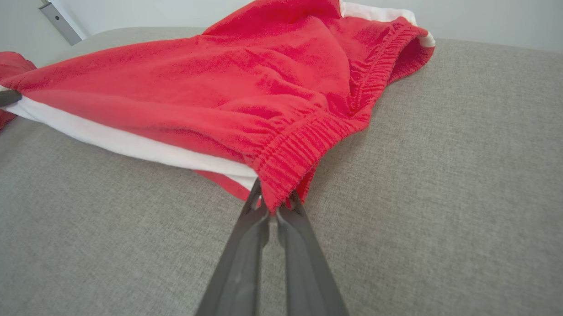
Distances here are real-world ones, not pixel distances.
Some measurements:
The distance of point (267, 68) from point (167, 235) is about 13.6 cm.
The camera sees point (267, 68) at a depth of 17.7 cm.
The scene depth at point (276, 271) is 10.6 cm.
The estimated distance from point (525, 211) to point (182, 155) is 18.7 cm.
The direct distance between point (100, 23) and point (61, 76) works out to 69.4 cm.
